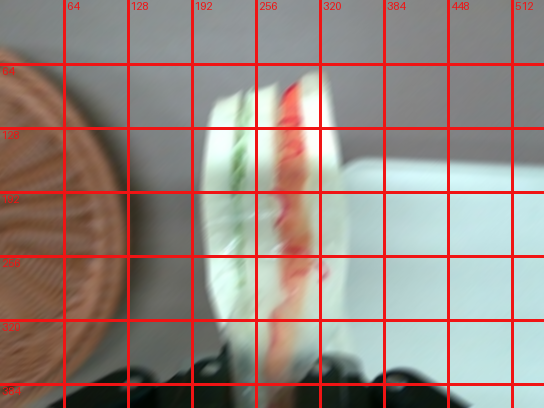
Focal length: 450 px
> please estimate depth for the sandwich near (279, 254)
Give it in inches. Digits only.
5.2
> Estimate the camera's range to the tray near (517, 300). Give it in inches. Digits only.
15.3
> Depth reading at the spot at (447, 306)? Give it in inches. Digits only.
15.4
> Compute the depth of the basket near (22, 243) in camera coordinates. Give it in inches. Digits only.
14.7
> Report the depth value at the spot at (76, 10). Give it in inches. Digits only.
13.9
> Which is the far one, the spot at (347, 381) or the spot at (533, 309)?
spot at (533, 309)
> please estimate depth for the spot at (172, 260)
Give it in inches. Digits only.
15.2
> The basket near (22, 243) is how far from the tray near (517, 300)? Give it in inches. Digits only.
16.7
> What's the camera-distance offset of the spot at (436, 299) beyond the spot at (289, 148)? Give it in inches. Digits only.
9.6
